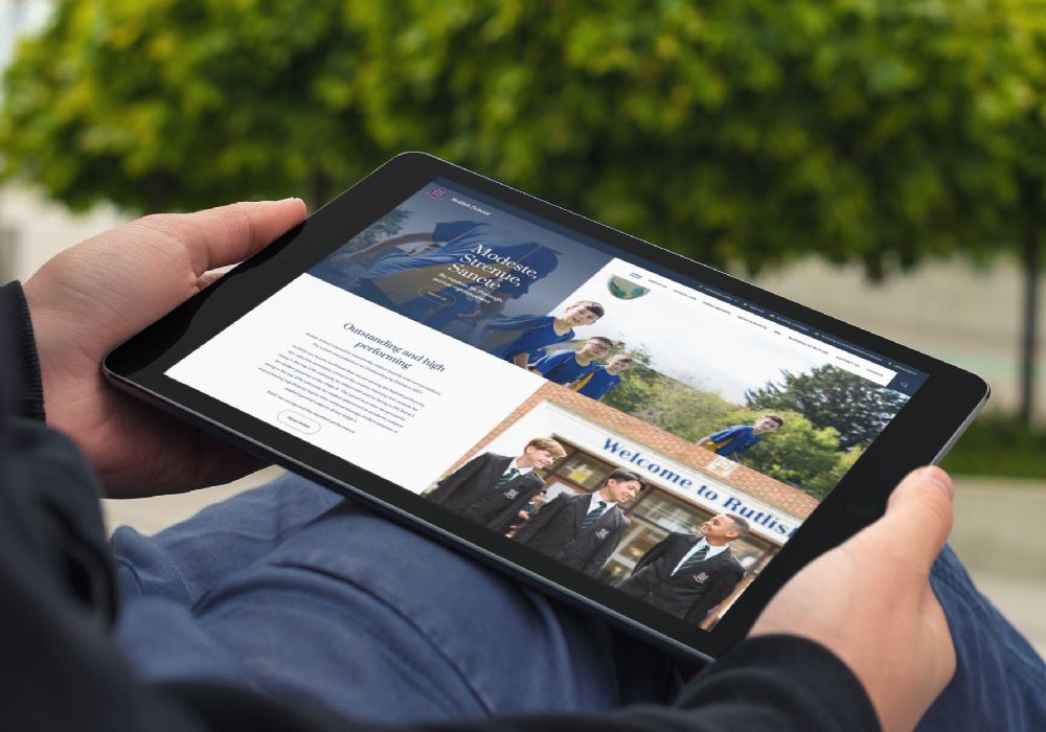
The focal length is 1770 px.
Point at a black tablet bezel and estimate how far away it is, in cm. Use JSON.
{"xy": [336, 473], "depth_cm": 54.9}
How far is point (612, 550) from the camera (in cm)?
53.1
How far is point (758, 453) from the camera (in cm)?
55.7
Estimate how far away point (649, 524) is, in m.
0.54
